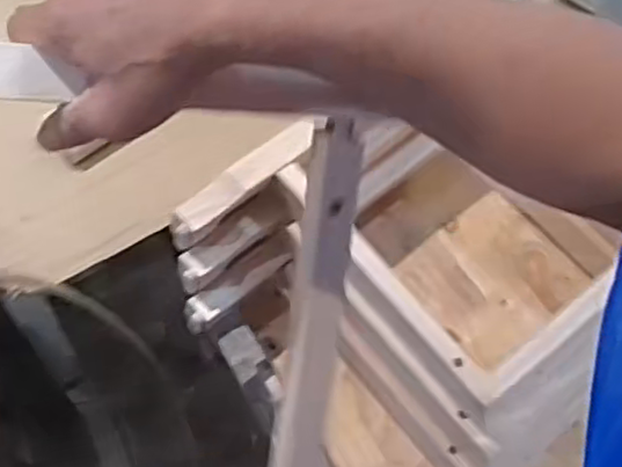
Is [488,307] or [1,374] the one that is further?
[1,374]

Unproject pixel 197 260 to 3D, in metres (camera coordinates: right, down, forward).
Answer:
(-0.112, 0.026, 0.714)

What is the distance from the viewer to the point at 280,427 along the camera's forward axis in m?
0.475

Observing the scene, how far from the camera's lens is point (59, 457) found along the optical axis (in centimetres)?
141.1

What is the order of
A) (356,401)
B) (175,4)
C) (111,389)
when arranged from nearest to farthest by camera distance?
(175,4) → (356,401) → (111,389)

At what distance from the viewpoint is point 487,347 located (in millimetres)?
827

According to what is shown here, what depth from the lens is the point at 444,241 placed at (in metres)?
0.878

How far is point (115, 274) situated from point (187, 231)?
99.7cm

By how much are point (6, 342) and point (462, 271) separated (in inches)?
35.19

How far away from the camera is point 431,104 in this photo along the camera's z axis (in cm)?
35.1

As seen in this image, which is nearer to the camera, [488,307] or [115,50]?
[115,50]

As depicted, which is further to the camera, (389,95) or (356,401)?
(356,401)

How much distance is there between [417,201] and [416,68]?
0.578 meters

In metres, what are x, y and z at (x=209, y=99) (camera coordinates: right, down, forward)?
(-0.056, -0.073, 0.402)

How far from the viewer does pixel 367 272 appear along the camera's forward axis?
0.700 meters

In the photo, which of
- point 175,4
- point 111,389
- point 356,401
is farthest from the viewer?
point 111,389

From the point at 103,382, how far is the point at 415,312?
3.269ft

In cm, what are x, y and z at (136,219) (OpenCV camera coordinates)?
(-20.1, -1.6, 83.4)

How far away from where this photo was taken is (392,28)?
0.337 m

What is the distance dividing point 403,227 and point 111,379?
86.0 cm

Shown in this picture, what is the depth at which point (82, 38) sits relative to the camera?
0.354 meters

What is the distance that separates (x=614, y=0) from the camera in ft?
7.477

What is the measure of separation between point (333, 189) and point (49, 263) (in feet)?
1.590
